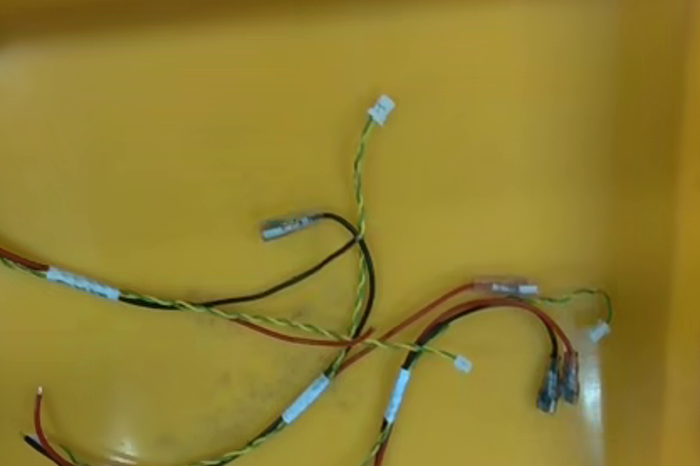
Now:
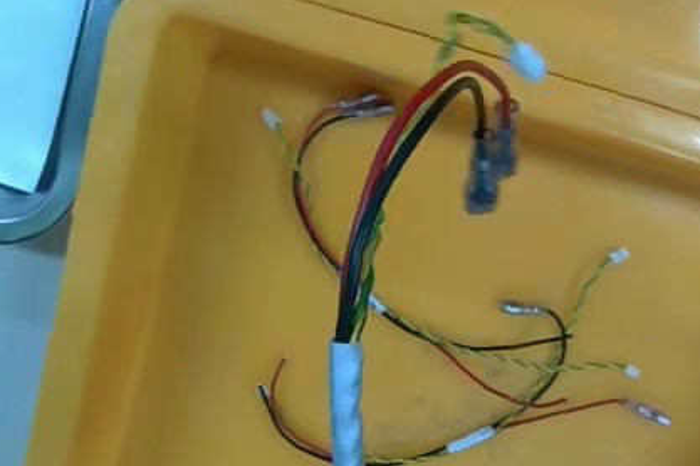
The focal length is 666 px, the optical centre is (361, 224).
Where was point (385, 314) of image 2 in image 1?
[123, 299]
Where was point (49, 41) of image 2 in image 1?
out of view
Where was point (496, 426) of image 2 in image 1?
[328, 373]
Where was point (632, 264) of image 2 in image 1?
[401, 113]
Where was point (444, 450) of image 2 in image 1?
[280, 422]
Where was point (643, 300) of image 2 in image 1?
[441, 153]
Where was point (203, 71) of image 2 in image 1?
out of view
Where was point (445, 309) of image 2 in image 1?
[196, 263]
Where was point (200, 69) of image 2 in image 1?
out of view
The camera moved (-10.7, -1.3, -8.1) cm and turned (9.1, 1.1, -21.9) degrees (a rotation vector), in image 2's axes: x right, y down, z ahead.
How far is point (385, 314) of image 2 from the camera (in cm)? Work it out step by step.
In image 1: (123, 299)
Lens distortion: small
Without the rotation = (123, 299) rotated by (-9.1, -1.1, 21.9) degrees = (72, 306)
Shift in x = 72 - 385 = -313 px
Pixels from centre = 72 - 361 = -289 px
Depth = (focal length * move right - pixels from centre * move ahead) / shift = (666 * (-10.7) - (-289) * (-8.1)) / (-313) = (-7126.2 - 2340.9) / (-313) = -9467.1 / (-313) = 30.2 cm
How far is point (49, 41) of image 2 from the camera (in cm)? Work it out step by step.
In image 1: out of view, so can't triangulate
Depth ≈ 28.3 cm
